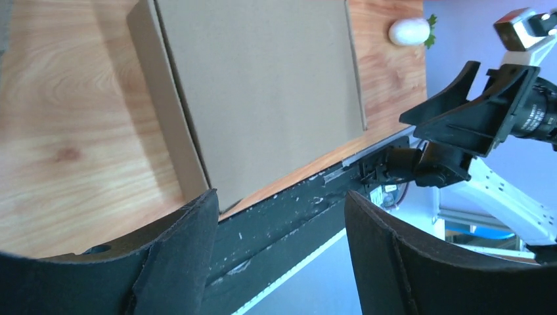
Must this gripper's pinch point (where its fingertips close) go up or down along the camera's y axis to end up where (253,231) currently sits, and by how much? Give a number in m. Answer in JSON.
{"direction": "down", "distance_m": 0.075}

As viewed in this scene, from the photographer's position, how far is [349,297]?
1.753ft

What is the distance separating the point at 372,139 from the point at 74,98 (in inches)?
18.85

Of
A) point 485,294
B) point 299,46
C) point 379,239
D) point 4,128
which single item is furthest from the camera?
point 299,46

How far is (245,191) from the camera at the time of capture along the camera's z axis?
10.94 inches

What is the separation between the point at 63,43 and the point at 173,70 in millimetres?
90

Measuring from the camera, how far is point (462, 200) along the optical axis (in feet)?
2.615

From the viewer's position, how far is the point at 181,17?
0.224m

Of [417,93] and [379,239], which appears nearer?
[379,239]

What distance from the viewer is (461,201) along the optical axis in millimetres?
799

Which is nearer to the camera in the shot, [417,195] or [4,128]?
[4,128]

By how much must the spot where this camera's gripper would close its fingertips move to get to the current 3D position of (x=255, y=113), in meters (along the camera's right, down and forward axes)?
(-0.027, -0.064, 0.130)

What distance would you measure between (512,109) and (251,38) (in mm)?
281

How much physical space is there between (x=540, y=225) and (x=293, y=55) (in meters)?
0.505

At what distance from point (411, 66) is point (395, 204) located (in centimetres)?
32.0

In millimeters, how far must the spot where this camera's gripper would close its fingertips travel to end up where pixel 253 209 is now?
226

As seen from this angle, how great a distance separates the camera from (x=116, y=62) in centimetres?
25.0

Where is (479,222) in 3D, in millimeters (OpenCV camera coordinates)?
(533, 170, 763)

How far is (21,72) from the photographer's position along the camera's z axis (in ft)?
0.684

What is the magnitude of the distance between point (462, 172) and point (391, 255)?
456 mm

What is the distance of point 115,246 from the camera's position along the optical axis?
0.240ft

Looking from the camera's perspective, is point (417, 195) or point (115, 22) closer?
point (115, 22)

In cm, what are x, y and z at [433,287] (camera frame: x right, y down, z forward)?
(3.3, 2.8, 6.1)

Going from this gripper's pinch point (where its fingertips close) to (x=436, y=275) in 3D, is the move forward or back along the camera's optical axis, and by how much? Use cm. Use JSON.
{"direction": "back", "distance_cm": 8.9}

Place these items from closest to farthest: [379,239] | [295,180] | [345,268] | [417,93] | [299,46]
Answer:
[379,239]
[299,46]
[295,180]
[345,268]
[417,93]

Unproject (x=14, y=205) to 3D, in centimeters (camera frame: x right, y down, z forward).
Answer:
(-20.2, 3.4, 21.1)

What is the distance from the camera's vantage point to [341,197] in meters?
0.494
